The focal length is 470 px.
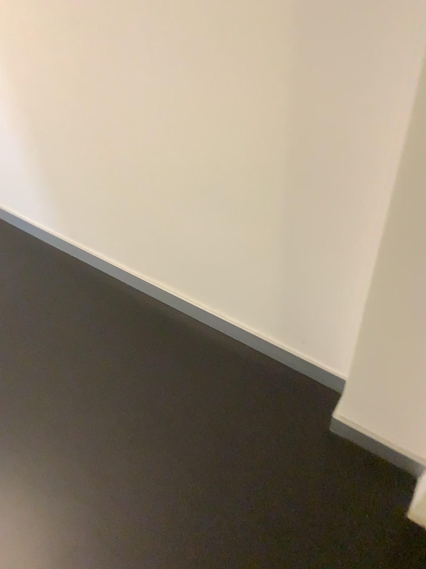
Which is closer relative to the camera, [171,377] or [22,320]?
[171,377]

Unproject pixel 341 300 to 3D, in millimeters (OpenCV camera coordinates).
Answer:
(323, 43, 1189)

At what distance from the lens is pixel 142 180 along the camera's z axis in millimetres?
1379

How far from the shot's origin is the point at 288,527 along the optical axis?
1207 mm

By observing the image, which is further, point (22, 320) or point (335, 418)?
point (22, 320)

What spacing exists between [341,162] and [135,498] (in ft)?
3.32

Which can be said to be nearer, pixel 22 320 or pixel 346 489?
pixel 346 489

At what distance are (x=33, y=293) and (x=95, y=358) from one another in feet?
1.45

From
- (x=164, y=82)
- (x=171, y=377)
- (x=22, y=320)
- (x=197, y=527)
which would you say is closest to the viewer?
(x=164, y=82)

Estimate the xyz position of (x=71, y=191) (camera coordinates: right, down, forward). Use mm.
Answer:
(-506, -325, 1666)

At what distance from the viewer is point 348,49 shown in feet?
2.59

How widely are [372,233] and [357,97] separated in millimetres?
282

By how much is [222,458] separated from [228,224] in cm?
66

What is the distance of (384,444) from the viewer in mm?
1258

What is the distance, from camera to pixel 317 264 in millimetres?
1167

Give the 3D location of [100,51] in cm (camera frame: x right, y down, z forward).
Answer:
(-28, -56, 115)

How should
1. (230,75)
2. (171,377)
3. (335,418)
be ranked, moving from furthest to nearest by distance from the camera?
(171,377), (335,418), (230,75)

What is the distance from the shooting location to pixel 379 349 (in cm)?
104

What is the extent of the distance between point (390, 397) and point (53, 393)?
1034 mm

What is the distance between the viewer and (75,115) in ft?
4.51

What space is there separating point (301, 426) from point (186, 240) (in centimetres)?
65

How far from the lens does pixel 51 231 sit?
197cm

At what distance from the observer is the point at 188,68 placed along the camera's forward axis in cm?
102
